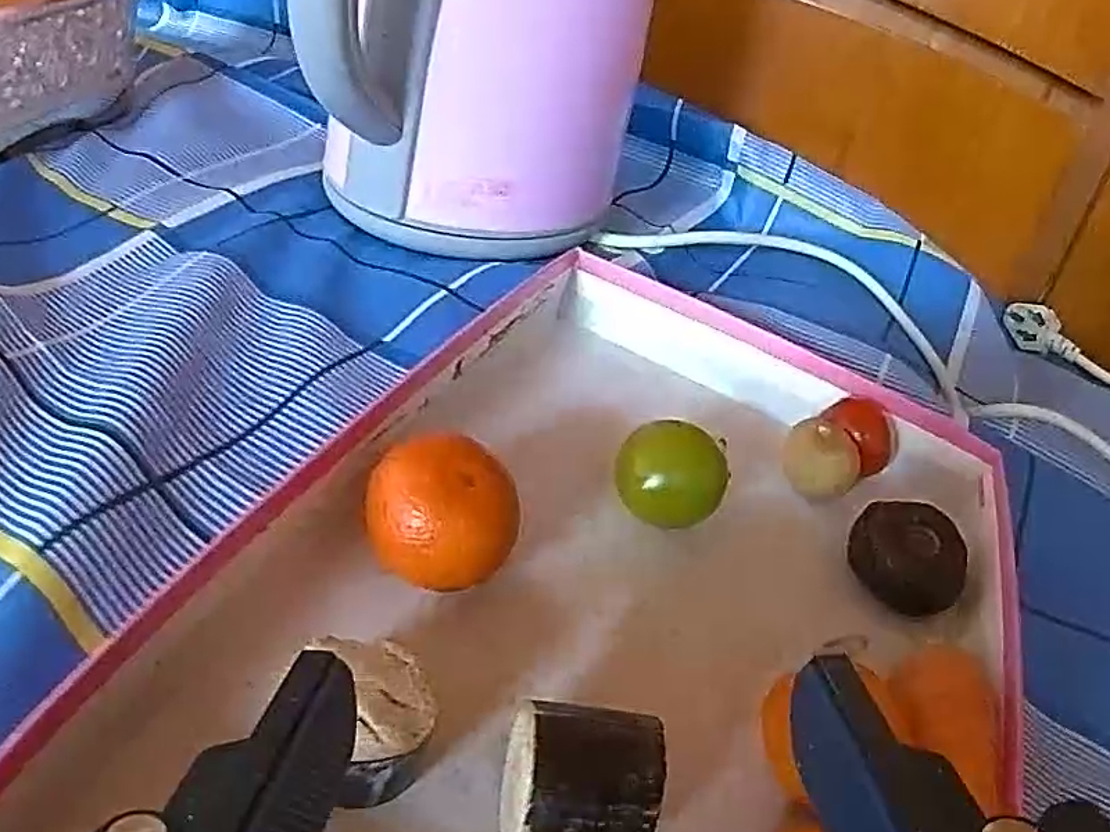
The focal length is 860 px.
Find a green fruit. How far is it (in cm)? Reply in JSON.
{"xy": [672, 474], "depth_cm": 23.9}
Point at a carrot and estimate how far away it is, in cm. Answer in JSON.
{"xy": [960, 703], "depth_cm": 18.7}
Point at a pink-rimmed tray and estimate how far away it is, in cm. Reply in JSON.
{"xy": [246, 544], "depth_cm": 17.6}
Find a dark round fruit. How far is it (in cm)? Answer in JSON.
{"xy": [908, 558], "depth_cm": 24.7}
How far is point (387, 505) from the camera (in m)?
0.194
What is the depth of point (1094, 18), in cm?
38.3
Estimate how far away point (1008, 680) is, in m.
0.203
